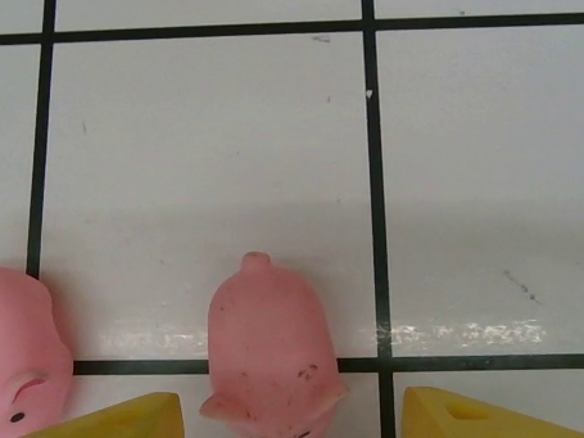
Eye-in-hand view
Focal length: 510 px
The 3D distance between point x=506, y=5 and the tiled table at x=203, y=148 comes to 102 mm.
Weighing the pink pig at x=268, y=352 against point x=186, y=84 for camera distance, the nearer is the pink pig at x=268, y=352.
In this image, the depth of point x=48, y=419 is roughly 125 mm.
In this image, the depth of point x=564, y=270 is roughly 142 mm.
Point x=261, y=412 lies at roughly 112 mm from the camera.
